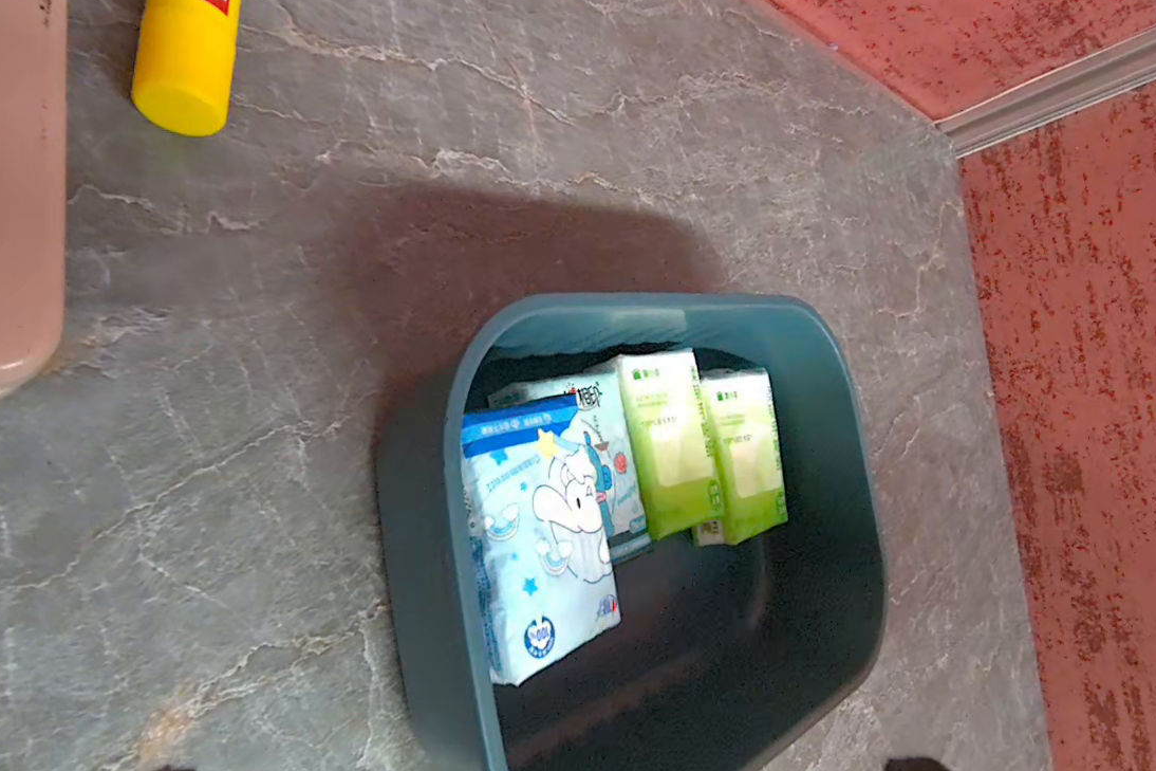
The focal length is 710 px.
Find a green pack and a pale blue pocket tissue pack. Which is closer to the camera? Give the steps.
Green pack: at (737, 402), depth: about 34.5 cm
Pale blue pocket tissue pack: at (533, 476), depth: about 21.6 cm
Depths: 21.6 < 34.5
Closer to the camera: pale blue pocket tissue pack
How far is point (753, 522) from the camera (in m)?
0.340
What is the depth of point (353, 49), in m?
0.270
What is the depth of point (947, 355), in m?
0.615
